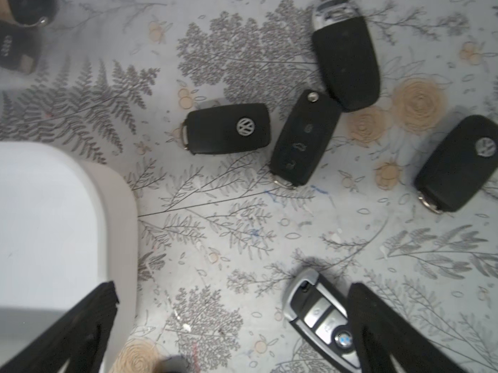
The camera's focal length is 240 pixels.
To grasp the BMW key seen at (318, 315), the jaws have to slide right.
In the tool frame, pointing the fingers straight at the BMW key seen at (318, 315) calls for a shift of 0.060 m to the right and 0.078 m down.
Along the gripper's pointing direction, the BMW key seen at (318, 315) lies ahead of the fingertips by 0.042 m.
